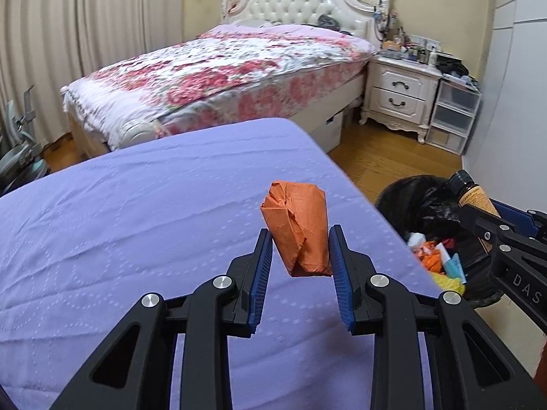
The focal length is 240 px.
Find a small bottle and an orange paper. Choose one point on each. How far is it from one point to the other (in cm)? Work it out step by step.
Small bottle: at (469, 192), depth ≈ 15.2 cm
Orange paper: at (293, 209), depth ≈ 12.3 cm
Offset in the image plane ≈ 13.2 cm
Depth offset = 15.2 - 12.3 = 2.9 cm
Straight-line distance = sqrt(offset in the image plane^2 + depth offset^2) = sqrt(13.2^2 + 2.9^2) = 13.5 cm
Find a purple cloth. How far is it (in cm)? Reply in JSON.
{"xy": [159, 216], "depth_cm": 23.5}
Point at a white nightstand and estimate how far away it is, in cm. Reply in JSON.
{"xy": [401, 89], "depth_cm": 155.4}
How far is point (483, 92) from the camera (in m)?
1.30
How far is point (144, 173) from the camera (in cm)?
29.5
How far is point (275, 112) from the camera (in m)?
0.88
